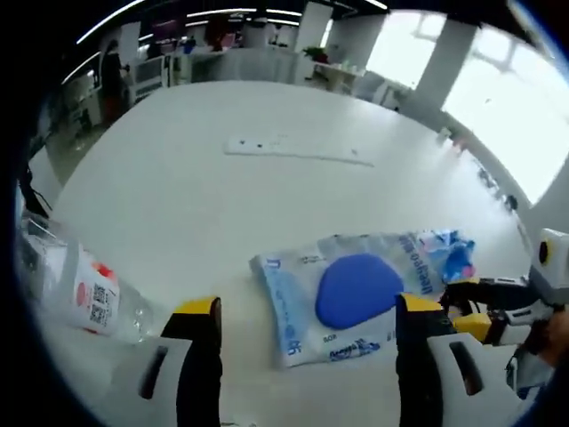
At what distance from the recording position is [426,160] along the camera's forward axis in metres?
0.50

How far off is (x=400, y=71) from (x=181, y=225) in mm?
3641

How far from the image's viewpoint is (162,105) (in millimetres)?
398

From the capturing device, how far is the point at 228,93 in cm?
49.4

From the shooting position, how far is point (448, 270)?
8.70 inches

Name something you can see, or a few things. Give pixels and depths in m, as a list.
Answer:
- flat white strip (297, 149): 0.335 m
- wet-wipe pack (347, 294): 0.175 m
- table (178, 196): 0.215 m

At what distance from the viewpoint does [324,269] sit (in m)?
0.19

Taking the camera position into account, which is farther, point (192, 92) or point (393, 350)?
point (192, 92)

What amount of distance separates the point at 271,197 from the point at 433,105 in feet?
9.20

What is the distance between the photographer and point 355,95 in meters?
2.16

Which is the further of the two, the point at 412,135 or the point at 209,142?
the point at 412,135

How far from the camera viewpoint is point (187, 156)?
0.27 metres

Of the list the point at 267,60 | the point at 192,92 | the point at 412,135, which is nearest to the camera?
the point at 192,92

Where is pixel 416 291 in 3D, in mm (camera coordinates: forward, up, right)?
(193, -91, 142)

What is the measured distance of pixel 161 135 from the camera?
0.959 ft

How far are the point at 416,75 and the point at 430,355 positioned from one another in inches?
133.55

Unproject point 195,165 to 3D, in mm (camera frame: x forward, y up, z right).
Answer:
(255, 83, -171)

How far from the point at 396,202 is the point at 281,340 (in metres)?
0.28
